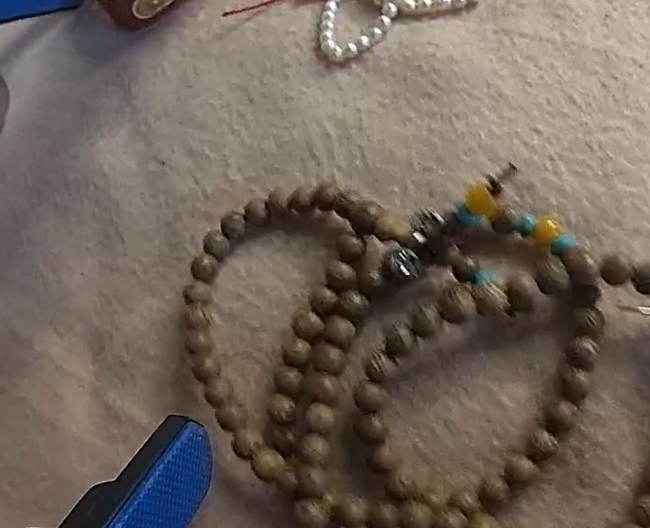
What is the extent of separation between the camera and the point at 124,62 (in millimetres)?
185

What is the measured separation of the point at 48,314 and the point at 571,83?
0.515ft

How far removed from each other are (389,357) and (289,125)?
2.71 inches

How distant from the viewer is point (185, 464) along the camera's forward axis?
10.8cm

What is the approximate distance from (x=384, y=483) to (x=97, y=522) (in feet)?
0.186

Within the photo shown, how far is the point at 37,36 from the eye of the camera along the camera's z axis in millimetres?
215

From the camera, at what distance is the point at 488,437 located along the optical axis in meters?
0.108

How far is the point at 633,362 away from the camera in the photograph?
10.2 cm

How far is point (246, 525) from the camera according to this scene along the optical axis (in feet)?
0.394

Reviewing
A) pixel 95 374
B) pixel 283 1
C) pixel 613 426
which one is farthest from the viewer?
pixel 283 1

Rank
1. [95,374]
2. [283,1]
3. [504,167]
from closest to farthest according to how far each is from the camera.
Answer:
[504,167] < [95,374] < [283,1]

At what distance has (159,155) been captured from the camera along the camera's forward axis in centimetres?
16.3

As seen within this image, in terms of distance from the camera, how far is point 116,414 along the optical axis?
141mm

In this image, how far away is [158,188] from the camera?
159 mm

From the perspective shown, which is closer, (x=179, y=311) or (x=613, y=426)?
(x=613, y=426)

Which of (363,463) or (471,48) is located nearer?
(363,463)

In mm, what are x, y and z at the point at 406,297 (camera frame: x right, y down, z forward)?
(17, 7, 123)

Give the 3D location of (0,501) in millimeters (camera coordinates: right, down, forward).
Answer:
(-103, 70, 148)

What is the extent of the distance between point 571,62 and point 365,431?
9.9 centimetres

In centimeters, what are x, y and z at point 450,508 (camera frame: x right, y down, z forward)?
(2.2, 4.7, 10.3)

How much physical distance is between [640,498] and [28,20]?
0.923 feet

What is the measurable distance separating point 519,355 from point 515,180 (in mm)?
39

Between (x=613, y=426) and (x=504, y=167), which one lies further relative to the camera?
(x=504, y=167)
